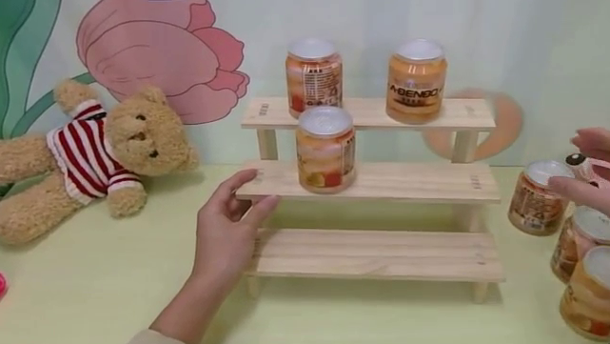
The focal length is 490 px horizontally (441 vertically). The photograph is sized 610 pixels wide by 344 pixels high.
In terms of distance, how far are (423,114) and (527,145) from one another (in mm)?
261

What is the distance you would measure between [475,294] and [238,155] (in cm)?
40.9

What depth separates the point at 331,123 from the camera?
0.52 metres

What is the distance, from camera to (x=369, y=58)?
2.093 feet

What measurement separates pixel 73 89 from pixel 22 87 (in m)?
0.09

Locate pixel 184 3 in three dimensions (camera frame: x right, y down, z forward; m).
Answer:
(-0.154, -0.237, 0.610)

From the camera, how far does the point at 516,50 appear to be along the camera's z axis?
2.020 ft

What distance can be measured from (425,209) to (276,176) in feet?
0.68

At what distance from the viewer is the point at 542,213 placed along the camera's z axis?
0.61 metres

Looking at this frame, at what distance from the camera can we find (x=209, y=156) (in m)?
0.80

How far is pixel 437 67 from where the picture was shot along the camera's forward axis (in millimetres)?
516

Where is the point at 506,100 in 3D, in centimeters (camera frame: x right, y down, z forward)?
(28.4, -11.1, 67.1)

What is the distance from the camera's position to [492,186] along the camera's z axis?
557 millimetres

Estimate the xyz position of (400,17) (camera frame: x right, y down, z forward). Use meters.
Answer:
(0.119, -0.212, 0.586)

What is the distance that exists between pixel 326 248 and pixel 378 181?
10.4 centimetres

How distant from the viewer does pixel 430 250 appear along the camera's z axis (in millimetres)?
563

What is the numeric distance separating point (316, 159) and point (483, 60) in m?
0.29

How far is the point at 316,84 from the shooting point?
535mm
